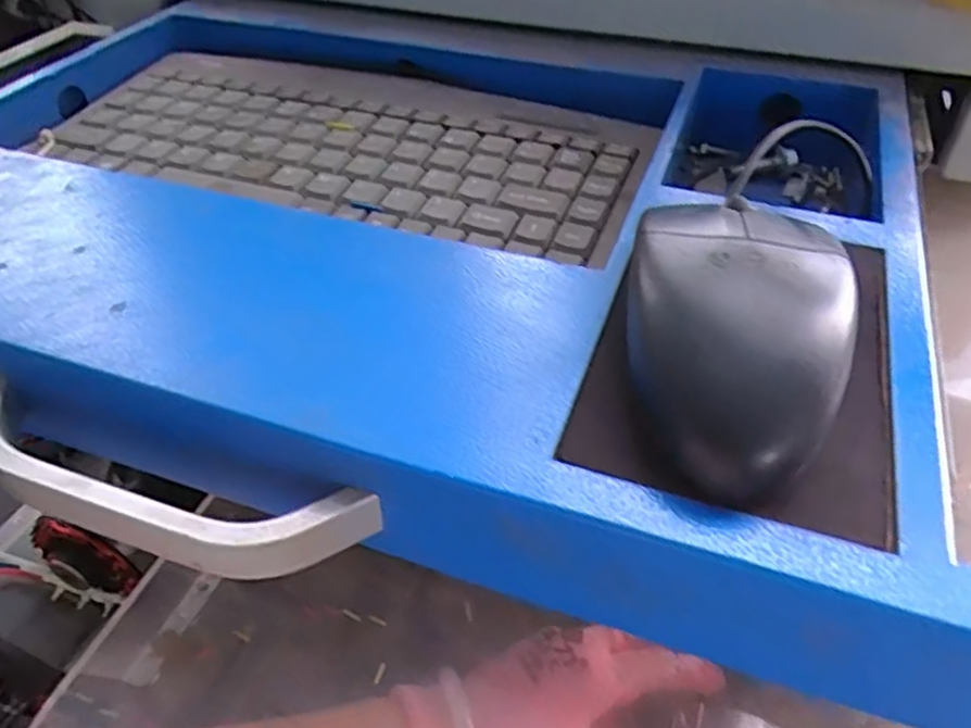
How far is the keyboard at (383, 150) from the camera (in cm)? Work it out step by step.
Edge pixels: (93, 102), (627, 212)
Physical size: about 26.2 cm
Size in the image = sqrt((627 - 93)^2 + (212 - 102)^2) = 545 px
Focal length: about 720 px
Depth = focal length * physical size / size in the image = 720 * 26.2 / 545 = 34.6 cm
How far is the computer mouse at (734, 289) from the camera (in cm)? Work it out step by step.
Edge pixels: (775, 127), (741, 506)
Physical size: about 10.6 cm
Size in the image = sqrt((775 - 741)^2 + (506 - 127)^2) = 381 px
Depth = focal length * physical size / size in the image = 720 * 10.6 / 381 = 20.0 cm
